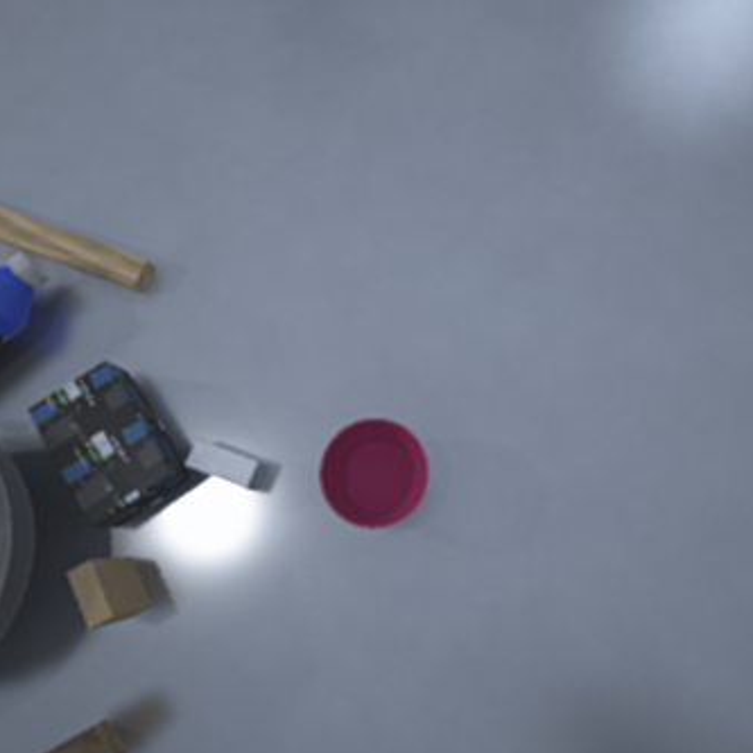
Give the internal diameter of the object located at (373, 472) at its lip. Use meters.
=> 0.076 meters
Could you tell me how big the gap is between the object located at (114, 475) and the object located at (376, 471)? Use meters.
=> 0.105 meters
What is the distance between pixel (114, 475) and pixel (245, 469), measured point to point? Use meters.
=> 0.092 meters
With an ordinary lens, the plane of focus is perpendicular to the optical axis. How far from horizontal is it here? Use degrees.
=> 15 deg
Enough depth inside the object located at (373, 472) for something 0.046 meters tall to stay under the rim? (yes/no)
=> no
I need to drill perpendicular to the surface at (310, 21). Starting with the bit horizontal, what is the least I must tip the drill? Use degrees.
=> 90 deg
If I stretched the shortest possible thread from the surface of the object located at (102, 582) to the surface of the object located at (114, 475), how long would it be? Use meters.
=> 0.024 meters
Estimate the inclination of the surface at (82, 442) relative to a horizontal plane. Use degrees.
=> 0 deg
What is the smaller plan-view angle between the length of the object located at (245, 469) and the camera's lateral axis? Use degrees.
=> 22 deg
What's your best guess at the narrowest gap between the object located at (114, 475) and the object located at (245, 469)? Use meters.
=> 0.006 meters
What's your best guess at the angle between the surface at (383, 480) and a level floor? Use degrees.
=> 0 deg
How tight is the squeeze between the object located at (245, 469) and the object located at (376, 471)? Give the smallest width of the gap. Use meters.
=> 0.048 meters
